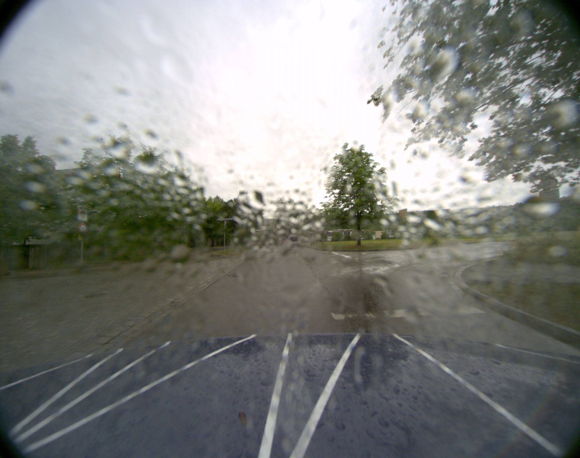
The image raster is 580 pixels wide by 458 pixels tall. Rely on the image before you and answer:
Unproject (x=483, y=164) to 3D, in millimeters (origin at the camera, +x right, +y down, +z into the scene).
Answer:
(5274, -1840, 5589)

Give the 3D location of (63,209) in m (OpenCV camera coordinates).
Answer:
(-17.98, -1.73, 16.07)

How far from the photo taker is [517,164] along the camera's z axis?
17.0ft

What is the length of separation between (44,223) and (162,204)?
30.8 feet

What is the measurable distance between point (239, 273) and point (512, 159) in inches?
345

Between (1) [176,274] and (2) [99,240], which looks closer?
(1) [176,274]

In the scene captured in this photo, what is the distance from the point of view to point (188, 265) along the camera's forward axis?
12597mm

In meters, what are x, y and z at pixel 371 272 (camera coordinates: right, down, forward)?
(3.15, 1.63, 7.99)

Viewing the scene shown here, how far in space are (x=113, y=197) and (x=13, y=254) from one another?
23.0ft

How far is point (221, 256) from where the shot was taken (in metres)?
14.8

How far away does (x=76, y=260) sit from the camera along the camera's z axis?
1430cm

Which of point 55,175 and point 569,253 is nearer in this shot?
point 569,253

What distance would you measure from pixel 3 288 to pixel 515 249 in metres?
19.6

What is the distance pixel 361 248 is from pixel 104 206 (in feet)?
68.3

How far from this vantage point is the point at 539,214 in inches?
389

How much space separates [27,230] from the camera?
15.0 m

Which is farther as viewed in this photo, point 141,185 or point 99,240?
point 141,185

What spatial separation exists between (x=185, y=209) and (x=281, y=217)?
2686 centimetres

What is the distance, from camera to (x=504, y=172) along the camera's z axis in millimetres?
4154

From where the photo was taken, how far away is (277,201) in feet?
146

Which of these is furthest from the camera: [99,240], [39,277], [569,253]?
[99,240]

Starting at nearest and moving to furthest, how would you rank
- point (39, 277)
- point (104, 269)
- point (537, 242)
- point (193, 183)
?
1. point (537, 242)
2. point (39, 277)
3. point (104, 269)
4. point (193, 183)

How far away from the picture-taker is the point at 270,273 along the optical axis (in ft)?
27.4
